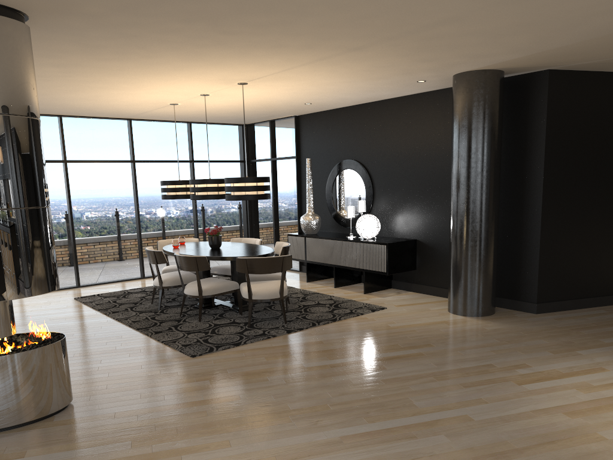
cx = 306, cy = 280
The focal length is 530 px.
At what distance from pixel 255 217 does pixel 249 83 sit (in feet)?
15.0

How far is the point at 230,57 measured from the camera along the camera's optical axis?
15.8ft

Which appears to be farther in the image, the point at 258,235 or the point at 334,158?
the point at 258,235

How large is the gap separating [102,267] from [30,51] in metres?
5.82

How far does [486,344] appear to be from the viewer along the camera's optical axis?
5.16m

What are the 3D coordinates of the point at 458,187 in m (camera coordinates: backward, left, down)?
(-6.03, -1.73, -1.06)

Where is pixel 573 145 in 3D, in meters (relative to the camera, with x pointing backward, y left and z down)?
(-5.99, -3.02, -1.53)

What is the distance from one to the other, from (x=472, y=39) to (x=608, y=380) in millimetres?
2988

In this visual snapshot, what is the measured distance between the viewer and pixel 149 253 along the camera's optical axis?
6.81 metres

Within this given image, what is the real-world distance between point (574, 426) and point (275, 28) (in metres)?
3.48

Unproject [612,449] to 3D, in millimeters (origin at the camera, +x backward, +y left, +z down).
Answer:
(-3121, -1808, 997)

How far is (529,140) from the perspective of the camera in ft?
19.7

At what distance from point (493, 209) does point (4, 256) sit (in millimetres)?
4853

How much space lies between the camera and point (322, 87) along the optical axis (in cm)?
645

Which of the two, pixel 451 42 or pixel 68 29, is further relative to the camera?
pixel 451 42

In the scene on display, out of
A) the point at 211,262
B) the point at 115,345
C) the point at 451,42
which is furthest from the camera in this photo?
the point at 211,262

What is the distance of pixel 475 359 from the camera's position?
4741mm

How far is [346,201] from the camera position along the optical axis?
8.43 m

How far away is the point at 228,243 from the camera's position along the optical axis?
7.59m

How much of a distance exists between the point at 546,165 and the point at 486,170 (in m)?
0.70

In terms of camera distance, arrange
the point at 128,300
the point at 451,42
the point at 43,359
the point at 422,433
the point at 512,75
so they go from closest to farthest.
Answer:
the point at 422,433 < the point at 43,359 < the point at 451,42 < the point at 512,75 < the point at 128,300

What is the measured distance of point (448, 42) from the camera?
14.7 ft
